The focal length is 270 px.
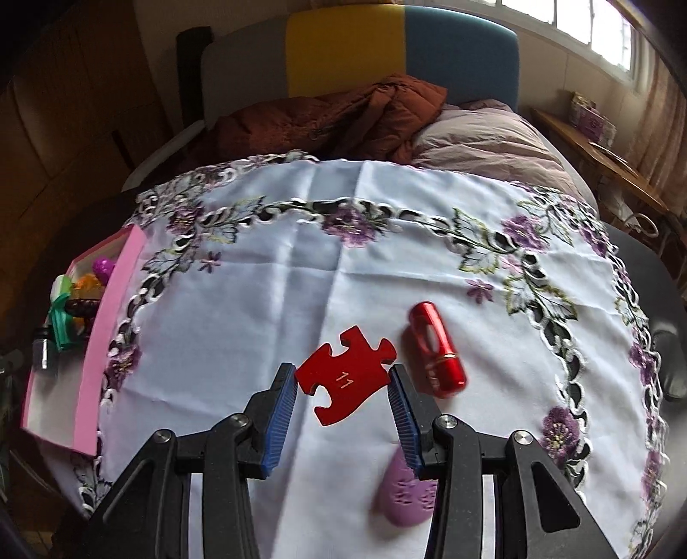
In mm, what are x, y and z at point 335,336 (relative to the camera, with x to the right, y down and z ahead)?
(-6, 42, 196)

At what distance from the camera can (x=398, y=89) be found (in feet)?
1.583

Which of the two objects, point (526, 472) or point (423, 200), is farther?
point (423, 200)

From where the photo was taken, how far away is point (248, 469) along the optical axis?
0.058 meters

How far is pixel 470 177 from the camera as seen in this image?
32.9cm

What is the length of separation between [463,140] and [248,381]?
0.535 meters

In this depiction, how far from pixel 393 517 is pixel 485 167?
0.494m

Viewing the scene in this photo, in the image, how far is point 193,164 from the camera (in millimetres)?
668

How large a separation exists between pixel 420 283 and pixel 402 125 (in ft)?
1.393

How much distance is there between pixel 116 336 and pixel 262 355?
0.610 ft

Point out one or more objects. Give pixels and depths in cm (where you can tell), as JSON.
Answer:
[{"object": "wooden shelf", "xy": [602, 158]}, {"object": "white flowered cloth", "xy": [300, 280], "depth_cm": 23.1}, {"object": "red metal tube", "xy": [437, 349], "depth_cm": 16.5}, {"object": "box", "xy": [111, 310]}, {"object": "pale quilt", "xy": [493, 150], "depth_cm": 40.2}]

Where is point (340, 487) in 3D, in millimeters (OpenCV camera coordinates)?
(-2, 128, 127)

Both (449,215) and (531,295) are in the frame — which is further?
(449,215)

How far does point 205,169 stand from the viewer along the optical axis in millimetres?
365

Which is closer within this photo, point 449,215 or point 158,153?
point 449,215

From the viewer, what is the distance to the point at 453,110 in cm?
56.5

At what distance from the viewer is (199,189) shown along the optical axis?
35.3 cm

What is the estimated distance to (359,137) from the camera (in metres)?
0.515
